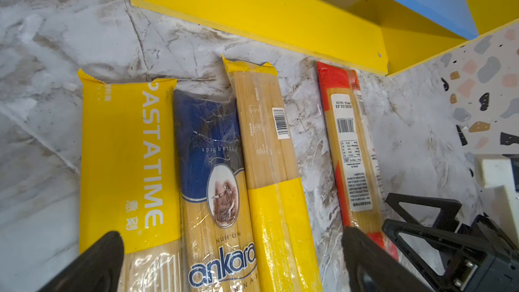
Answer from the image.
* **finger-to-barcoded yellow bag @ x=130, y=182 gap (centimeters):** 13
